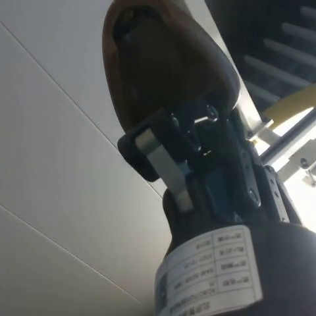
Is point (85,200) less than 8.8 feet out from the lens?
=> Yes
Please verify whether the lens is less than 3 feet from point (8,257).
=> No
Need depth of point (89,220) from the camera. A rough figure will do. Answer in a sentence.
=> In this image, the depth of point (89,220) is roughly 5 feet.
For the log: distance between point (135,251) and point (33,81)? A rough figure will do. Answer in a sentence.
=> Measured in 3D, the distance from point (135,251) to point (33,81) is 3 feet.
